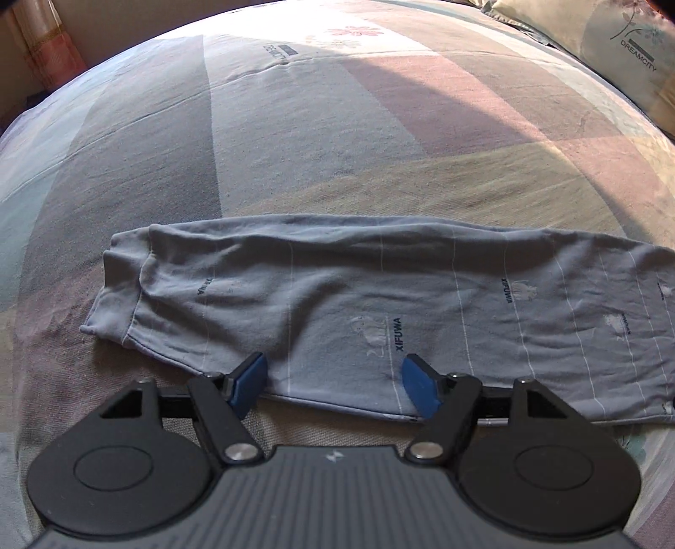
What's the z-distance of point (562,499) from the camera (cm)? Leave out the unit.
3.6
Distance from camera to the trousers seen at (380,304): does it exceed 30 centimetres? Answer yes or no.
no
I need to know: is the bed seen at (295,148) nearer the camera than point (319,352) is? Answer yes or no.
no
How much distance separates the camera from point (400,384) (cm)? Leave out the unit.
15.7
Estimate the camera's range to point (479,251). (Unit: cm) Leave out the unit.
19.5
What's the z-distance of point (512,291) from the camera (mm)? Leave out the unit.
183
